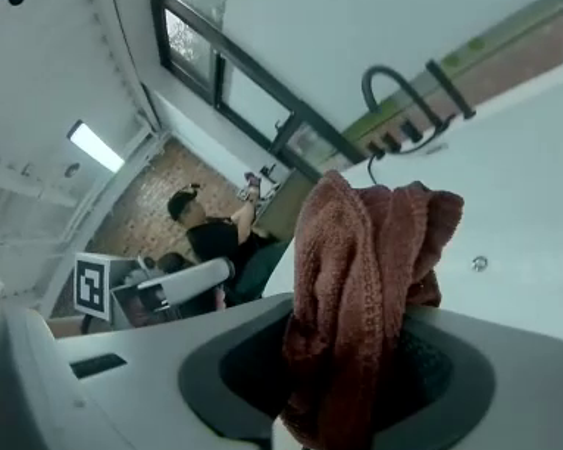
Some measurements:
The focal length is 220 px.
Q: Estimate the camera's range to point (478,283). Measure in metres. Tell me briefly.
A: Maybe 0.56 m.
Q: Okay, the brown cloth seen at (362,300) versus point (340,100): which one's closer to the camera? Tell me briefly.
A: The brown cloth seen at (362,300) is closer.
Q: Which is the closer of the two, point (152,237) or point (247,40)? Tell me briefly.
A: Point (247,40) is closest.
Q: Check whether the distance from the camera to point (193,162) exceeds 1 m. Reply YES or NO.
A: YES
Q: What's the z-distance of point (428,155) from the camera? Measure in metres. Tell me briefly.
A: Looks like 0.57 m.
Q: Estimate how far from the lens point (168,138) is. Measure in metres. Tell me briefly.
A: Roughly 2.94 m.
